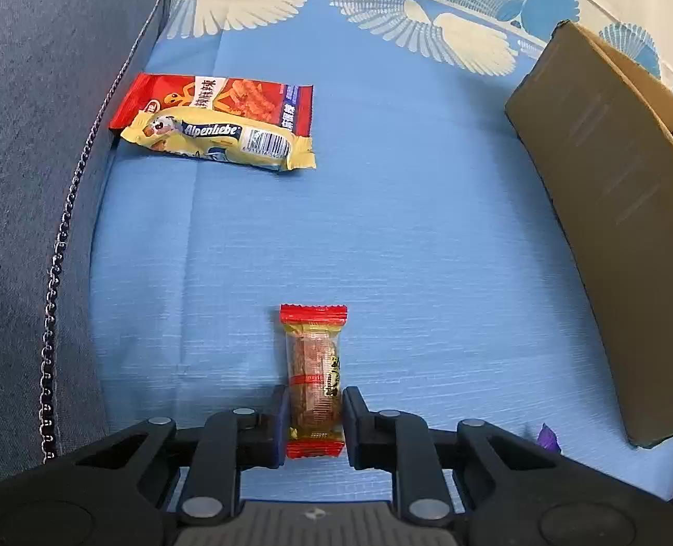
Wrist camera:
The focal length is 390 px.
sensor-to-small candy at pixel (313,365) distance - 6.1 inches
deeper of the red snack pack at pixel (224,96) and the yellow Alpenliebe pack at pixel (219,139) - the red snack pack
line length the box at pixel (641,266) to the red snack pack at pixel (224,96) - 12.7 inches
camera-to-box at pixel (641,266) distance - 8.2 inches
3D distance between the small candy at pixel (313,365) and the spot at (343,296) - 2.3 inches
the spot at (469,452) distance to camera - 3.2 inches
